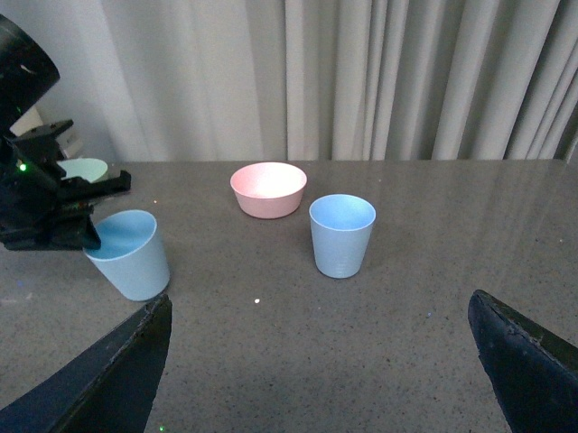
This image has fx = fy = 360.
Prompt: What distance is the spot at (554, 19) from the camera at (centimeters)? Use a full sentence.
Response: Relative to the camera, the spot at (554, 19) sits at a depth of 57.2 centimeters.

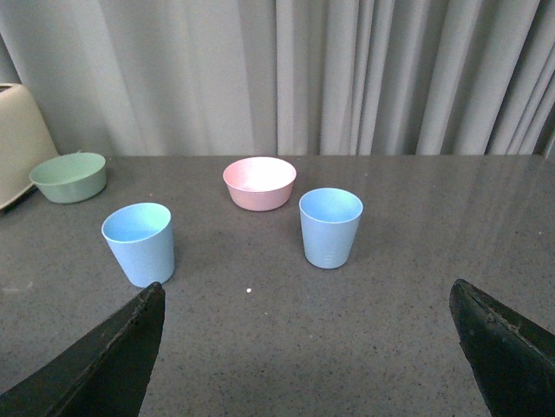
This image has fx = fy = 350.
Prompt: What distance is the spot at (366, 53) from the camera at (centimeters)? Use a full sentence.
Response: Relative to the camera, the spot at (366, 53) sits at a depth of 59.9 centimeters.

